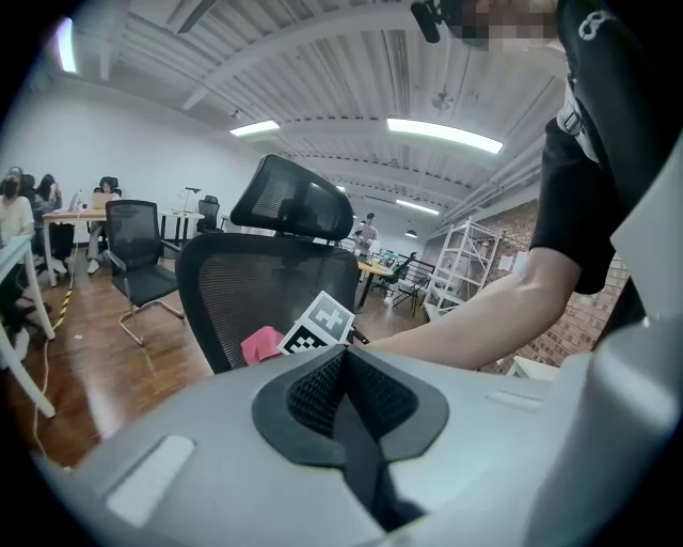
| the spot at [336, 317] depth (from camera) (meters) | 0.22 |
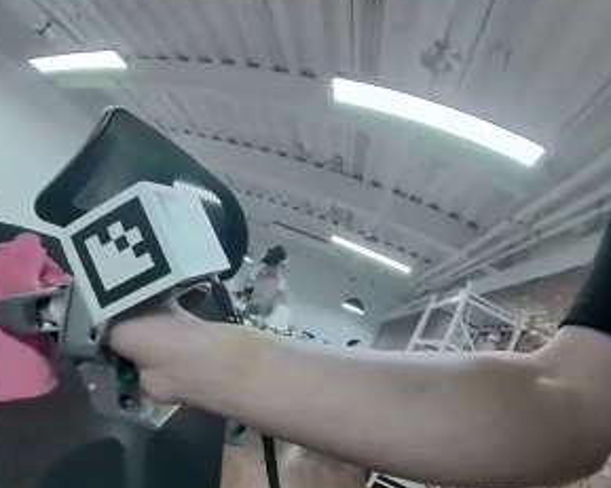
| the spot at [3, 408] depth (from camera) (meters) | 0.19 |
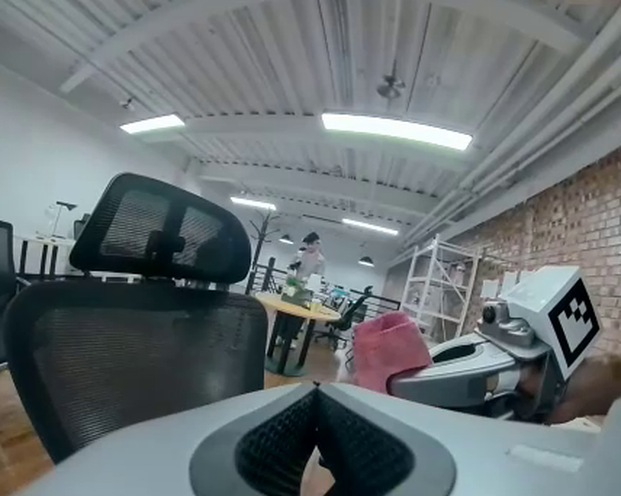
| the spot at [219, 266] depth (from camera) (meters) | 0.44 |
